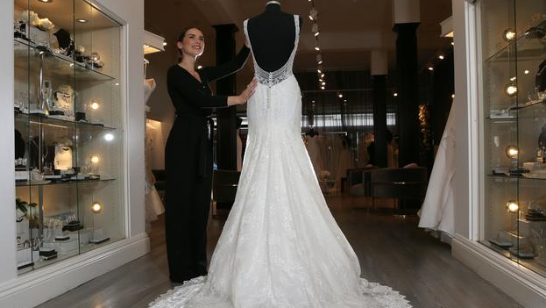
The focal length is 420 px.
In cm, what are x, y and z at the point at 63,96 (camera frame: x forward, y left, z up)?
(317, 156, 43)

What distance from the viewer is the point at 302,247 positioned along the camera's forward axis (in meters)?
2.21

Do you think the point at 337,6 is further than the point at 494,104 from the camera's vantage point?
Yes

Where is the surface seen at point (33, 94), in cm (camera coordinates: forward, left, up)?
(278, 157, 39)

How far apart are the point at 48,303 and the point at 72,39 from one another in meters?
1.96

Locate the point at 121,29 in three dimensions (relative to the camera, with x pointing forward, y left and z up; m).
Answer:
(3.80, 1.36, 1.12)

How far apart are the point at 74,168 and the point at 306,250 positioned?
81.2 inches

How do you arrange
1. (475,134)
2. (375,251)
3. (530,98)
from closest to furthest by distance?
(530,98) < (475,134) < (375,251)

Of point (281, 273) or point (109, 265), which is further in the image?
point (109, 265)

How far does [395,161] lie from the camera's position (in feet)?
43.5

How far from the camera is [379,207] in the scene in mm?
8416

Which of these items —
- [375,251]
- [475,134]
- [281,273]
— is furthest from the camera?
[375,251]

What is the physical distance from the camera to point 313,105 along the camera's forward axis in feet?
46.7

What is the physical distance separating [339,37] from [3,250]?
9.31 metres

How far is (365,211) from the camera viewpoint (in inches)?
308

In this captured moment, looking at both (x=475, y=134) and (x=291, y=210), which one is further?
(x=475, y=134)

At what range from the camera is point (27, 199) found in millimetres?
2672

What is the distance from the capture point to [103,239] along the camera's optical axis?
349cm

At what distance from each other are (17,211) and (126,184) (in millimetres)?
1185

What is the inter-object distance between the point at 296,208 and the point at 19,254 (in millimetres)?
1643

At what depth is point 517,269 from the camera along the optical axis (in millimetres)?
2512

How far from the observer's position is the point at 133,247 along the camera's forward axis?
3750mm

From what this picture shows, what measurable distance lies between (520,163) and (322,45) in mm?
8121
